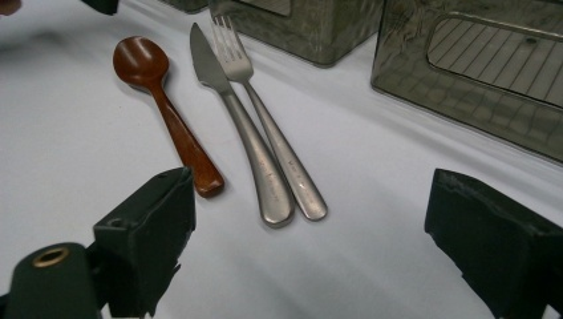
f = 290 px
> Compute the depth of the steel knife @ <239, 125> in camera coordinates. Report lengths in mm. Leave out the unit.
187
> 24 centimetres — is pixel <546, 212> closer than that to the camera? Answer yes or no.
yes
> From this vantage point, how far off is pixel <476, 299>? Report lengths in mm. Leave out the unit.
113
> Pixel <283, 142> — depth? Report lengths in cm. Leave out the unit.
17.5
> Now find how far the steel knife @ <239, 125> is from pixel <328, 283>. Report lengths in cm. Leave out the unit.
11.0
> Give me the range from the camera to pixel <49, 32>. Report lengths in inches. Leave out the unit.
12.4
